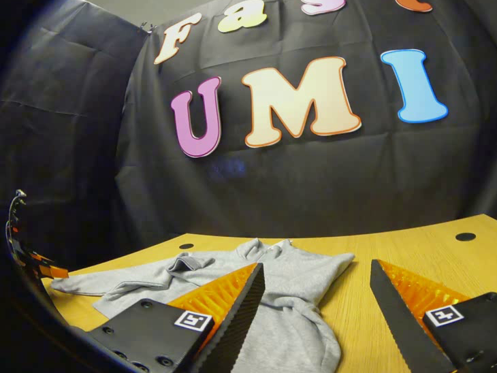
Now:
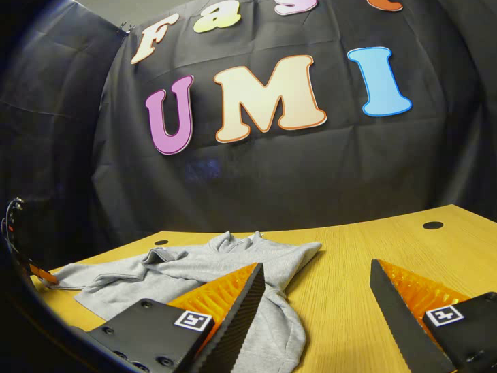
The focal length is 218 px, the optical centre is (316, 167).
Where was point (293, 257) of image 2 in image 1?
[327, 271]
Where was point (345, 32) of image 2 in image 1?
[377, 33]
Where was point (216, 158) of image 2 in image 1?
[245, 163]
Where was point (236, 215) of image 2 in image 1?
[266, 221]
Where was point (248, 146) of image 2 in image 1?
[279, 151]
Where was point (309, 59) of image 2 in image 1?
[341, 61]
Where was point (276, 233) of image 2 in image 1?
[305, 241]
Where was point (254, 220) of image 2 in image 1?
[285, 227]
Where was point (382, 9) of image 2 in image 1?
[412, 10]
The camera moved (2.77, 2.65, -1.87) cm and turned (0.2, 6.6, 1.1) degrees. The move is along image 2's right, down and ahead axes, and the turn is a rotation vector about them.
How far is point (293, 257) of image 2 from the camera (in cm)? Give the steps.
Match in image 1: (327, 271)
Lens distortion: too large to triangulate
Depth ≈ 39.2 cm
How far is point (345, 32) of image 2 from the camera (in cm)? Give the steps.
Match in image 1: (377, 33)
Lens distortion: too large to triangulate
Depth ≈ 67.5 cm
